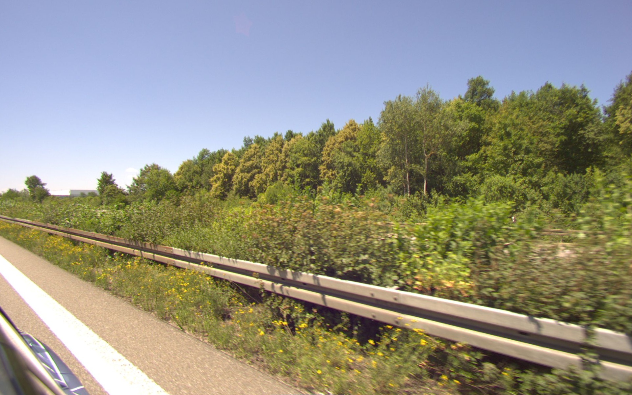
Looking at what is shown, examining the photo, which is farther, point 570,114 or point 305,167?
point 305,167

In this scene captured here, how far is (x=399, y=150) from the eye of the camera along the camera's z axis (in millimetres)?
27453

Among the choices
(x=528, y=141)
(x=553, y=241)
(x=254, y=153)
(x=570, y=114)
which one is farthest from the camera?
(x=254, y=153)

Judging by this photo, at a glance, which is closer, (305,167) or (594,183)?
(594,183)

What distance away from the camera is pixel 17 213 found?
646 inches

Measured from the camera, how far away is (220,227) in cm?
637

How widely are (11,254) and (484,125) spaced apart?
36.6m

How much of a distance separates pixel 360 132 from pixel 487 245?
4098cm

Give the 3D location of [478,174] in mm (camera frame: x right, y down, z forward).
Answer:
(16829, -2137, 32966)

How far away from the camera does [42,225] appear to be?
11.6 meters

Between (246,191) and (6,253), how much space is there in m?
49.1

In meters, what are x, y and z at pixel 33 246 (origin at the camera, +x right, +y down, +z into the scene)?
(-8.87, 1.54, 10.48)

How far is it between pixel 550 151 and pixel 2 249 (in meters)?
38.8

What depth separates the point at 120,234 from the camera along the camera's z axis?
8.22m

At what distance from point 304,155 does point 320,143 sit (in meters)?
2.94

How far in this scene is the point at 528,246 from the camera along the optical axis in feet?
9.22

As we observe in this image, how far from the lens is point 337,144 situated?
149ft

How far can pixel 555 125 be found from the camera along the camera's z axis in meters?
32.0

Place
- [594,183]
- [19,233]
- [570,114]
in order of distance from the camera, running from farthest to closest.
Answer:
[570,114]
[594,183]
[19,233]

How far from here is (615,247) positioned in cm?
256

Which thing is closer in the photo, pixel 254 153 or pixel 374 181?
pixel 374 181

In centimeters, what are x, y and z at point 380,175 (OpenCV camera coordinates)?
(864, -256, 4108)

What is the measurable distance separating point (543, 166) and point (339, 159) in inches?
852
